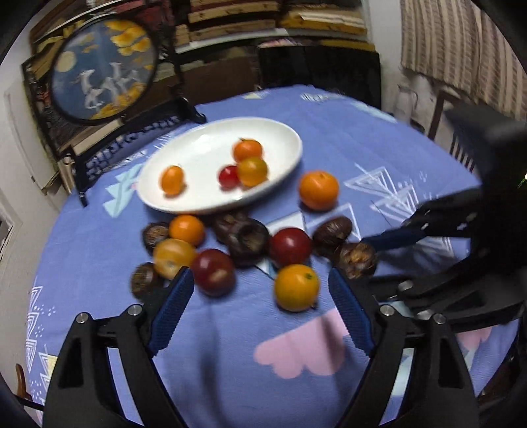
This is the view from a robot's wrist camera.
> Am I right that the dark brown round fruit seen at column 332, row 233 is wider than 1 centimeter? True or false?
True.
> If I drew a straight line from the large orange fruit seen at column 319, row 186 to the dark brown round fruit seen at column 332, row 233, how long would it be? A rough figure will do. Tell me briefly.
Around 6 centimeters.
